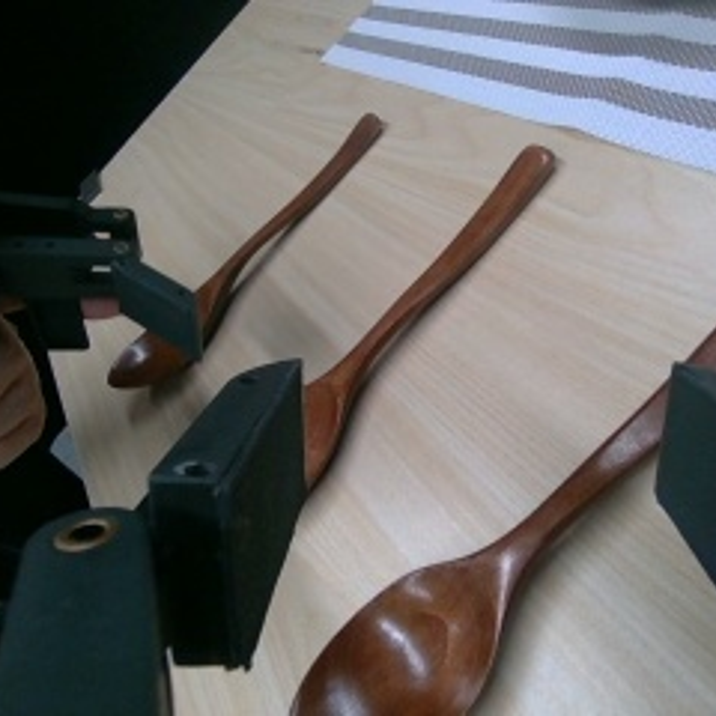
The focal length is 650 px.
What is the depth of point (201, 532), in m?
0.07
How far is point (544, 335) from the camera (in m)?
0.21
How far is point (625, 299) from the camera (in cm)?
19.7
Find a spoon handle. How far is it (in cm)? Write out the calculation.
Position in the image: (532, 168)
Edges: (341, 387), (550, 149)
Apparent size = √((550 − 341)² + (387 − 149)²) = 317 px
Actual size ≈ 11.6 cm
Depth = focal length × actual size / apparent size = 650 × 11.6 / 317 = 23.8 cm
